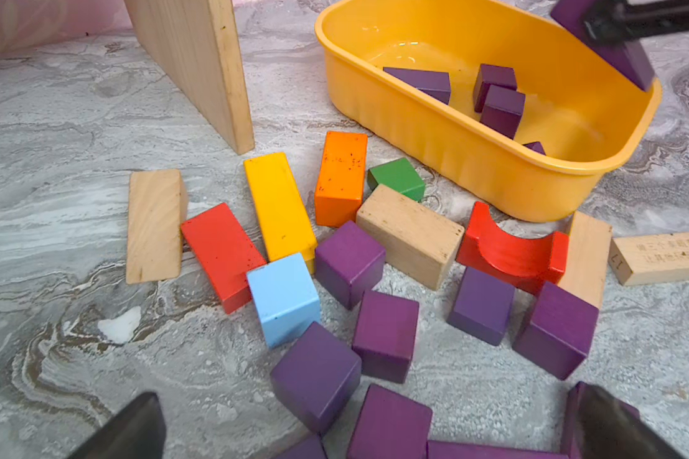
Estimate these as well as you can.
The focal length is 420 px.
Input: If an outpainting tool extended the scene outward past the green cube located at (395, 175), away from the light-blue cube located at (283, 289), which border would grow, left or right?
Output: right
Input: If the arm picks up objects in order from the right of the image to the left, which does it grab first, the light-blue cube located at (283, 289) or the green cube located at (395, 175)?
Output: the green cube
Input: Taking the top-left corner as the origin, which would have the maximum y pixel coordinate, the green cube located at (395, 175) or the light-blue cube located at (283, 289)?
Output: the light-blue cube
